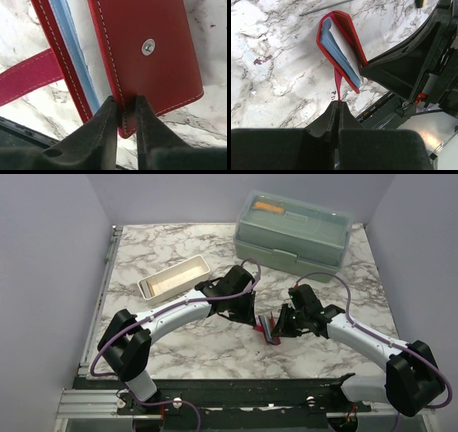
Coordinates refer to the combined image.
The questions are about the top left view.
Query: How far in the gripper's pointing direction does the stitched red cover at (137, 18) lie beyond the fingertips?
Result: 22 mm
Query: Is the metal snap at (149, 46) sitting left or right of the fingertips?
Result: right
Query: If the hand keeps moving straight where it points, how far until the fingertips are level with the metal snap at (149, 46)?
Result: 16 mm
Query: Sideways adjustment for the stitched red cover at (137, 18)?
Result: 5 mm to the right
